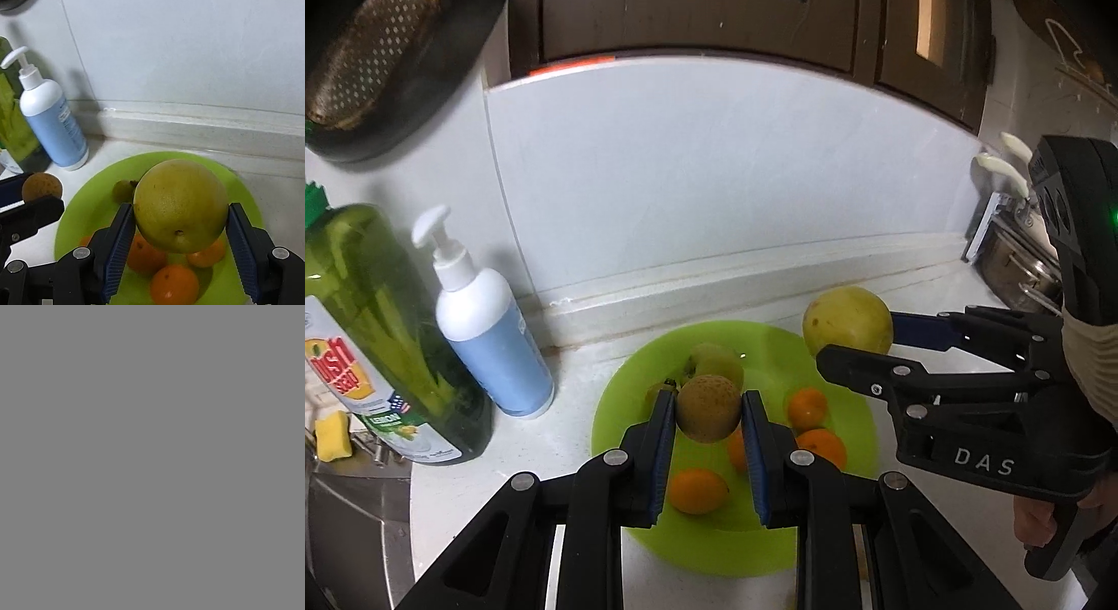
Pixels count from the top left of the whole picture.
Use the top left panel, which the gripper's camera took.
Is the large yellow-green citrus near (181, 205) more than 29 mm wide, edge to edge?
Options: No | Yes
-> Yes
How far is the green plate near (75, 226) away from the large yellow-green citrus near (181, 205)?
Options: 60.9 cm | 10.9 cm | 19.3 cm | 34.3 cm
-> 19.3 cm
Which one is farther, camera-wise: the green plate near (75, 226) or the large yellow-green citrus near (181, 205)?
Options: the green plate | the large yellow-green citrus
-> the green plate
